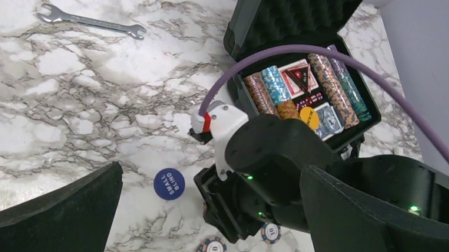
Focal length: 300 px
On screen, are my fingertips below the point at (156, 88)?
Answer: yes
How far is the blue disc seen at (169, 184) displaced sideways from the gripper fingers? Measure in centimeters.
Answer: left by 7.3
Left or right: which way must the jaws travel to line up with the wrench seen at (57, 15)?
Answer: left
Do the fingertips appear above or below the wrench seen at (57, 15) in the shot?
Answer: below
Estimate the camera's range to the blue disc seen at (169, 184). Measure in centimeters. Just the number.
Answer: 44.5
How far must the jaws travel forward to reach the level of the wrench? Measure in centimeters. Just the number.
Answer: 32.9
